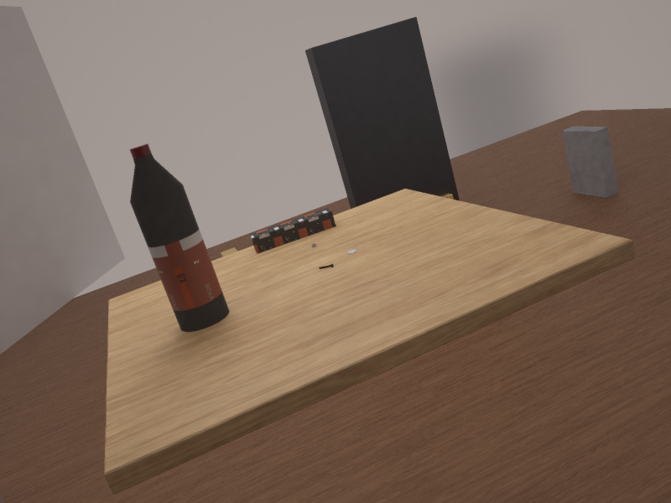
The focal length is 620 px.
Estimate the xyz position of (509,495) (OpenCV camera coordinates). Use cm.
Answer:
(50.3, 70.4, 179.1)

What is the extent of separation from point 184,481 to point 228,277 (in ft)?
4.476

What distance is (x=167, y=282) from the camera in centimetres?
101.5

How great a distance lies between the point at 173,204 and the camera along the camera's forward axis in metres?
0.980

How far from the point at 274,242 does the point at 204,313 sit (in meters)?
0.386

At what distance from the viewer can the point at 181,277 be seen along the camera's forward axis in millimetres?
1005

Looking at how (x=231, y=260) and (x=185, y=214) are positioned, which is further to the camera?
(x=231, y=260)

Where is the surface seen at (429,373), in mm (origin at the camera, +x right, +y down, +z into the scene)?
(384, 501, 2545)

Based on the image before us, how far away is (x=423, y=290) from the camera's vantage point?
0.922m

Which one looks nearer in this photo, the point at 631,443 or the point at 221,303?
the point at 221,303

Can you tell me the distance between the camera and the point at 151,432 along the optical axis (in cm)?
75.2

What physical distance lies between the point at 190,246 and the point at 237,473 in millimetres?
1516

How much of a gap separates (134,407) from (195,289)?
241mm

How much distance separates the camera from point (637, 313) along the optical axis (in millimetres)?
2517

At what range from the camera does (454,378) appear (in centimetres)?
245.6

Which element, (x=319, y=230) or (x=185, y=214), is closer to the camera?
(x=185, y=214)

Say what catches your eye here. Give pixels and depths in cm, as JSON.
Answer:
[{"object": "box", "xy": [293, 230], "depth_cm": 138.8}, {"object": "bottle", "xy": [175, 244], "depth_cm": 99.0}]

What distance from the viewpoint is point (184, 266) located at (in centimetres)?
100.2
